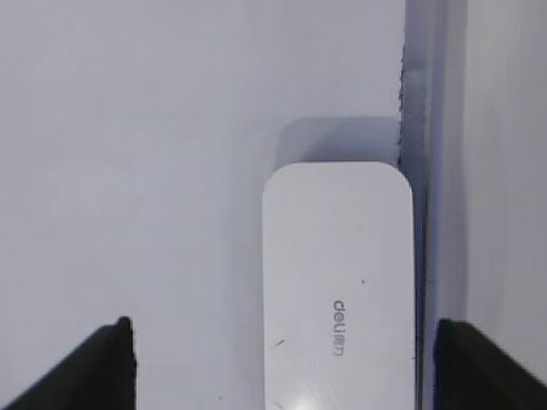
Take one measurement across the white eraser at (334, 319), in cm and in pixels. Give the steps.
True span ≈ 6.1 cm
Edges: (265, 320), (413, 318)
Span in pixels = √((413 − 265)² + (320 − 318)²) = 148 px
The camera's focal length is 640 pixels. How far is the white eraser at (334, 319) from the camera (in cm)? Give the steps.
Depth = focal length × true span / span in pixels = 640 × 6.1 / 148 = 26.4 cm
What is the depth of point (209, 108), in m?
0.28
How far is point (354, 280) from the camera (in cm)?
25.9
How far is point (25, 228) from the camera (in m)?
0.29
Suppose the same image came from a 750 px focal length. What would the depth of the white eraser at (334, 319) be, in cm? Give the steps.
Depth = focal length × true span / span in pixels = 750 × 6.1 / 148 = 30.9 cm
